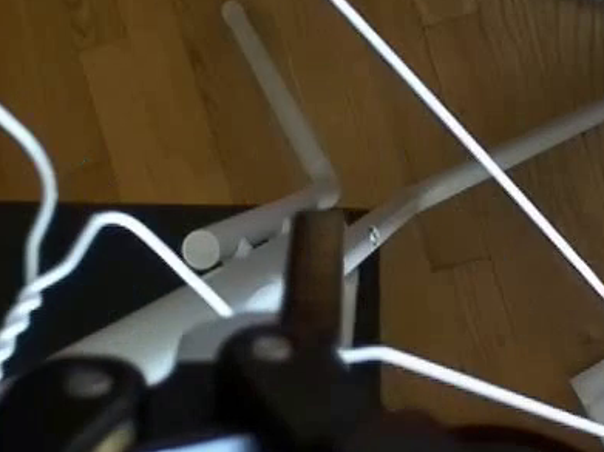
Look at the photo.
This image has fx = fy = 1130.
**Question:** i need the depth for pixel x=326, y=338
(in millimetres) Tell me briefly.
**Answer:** Pixel x=326, y=338 has a depth from the camera of 126 millimetres.

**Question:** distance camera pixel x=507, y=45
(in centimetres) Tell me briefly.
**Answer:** Pixel x=507, y=45 is at a depth of 101.1 centimetres.

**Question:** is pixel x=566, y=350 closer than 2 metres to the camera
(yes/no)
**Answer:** Yes

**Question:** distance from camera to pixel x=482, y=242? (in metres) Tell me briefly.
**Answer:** Measured from the camera, pixel x=482, y=242 is 1.066 metres away.

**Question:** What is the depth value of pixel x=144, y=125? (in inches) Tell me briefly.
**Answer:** The range from the camera to pixel x=144, y=125 is 44.1 inches.

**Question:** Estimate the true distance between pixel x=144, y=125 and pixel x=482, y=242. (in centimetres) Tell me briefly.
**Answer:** From pixel x=144, y=125 to pixel x=482, y=242 it is 34.9 centimetres.

